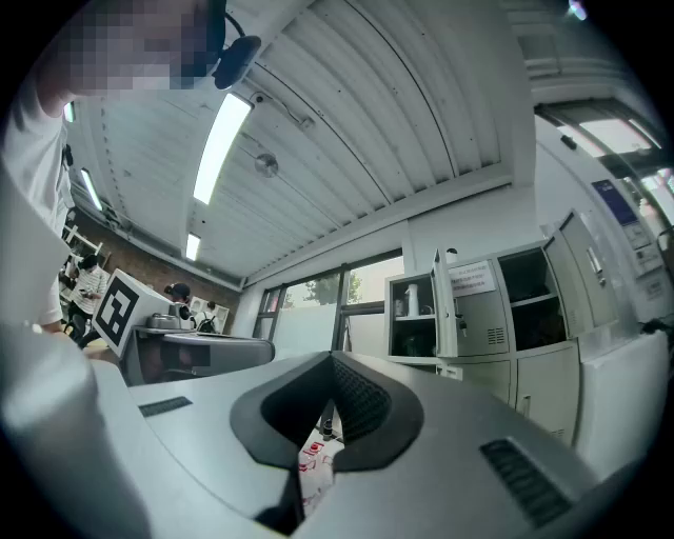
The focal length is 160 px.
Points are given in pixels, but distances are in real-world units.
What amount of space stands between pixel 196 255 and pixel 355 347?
3282 mm

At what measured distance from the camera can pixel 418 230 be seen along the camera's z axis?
1.397 m

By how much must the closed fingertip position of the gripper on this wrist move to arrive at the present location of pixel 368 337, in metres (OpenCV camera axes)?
(0.409, 0.662, 1.573)

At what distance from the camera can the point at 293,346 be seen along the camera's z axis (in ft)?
8.062

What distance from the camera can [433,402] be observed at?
0.043m

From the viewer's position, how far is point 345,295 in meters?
2.077

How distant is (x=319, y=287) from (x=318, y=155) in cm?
191.1

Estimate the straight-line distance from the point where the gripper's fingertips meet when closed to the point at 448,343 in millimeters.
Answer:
572

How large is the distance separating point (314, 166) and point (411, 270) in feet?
4.249

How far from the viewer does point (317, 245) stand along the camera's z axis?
2.297 m

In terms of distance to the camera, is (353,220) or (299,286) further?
(299,286)

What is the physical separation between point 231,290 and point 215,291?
0.458m

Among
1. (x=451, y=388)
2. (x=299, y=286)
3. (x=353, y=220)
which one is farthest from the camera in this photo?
(x=299, y=286)

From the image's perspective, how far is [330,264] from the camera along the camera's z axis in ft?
7.960

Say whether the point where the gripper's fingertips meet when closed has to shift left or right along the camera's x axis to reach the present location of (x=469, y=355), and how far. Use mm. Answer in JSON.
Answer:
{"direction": "right", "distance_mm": 567}

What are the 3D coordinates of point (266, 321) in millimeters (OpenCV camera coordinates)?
(-1471, 1093, 3376)

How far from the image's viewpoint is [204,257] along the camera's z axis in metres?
3.402

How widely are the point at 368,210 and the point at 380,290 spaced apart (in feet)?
3.077

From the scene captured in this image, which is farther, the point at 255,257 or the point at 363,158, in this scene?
the point at 255,257

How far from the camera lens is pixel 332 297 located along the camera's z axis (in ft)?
7.649

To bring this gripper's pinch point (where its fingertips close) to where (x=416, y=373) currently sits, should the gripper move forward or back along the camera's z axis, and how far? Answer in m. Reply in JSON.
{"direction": "back", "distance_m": 0.038}

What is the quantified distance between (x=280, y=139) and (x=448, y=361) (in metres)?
1.882

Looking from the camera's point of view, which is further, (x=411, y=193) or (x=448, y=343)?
(x=411, y=193)

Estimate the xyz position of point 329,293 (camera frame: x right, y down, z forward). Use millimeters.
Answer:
(-45, 304, 2416)

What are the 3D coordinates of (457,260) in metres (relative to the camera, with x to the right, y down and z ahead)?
(0.641, -0.066, 0.687)

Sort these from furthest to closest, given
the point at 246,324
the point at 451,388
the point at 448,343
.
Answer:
the point at 246,324 > the point at 448,343 > the point at 451,388

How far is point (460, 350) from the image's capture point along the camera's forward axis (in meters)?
0.518
